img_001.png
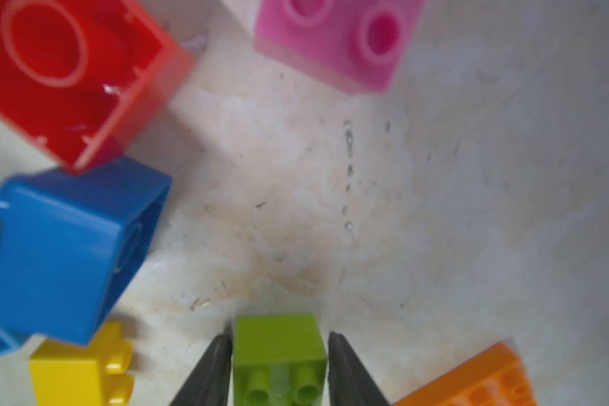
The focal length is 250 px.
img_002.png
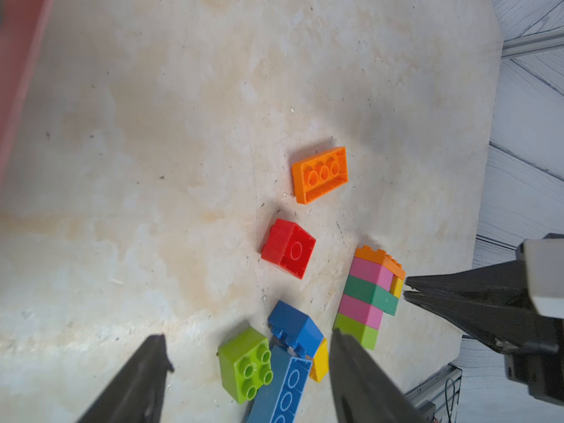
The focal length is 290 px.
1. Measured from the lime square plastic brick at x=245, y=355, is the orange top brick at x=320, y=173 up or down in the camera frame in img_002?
up
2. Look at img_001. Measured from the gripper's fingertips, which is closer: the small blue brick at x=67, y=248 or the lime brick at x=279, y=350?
lime brick
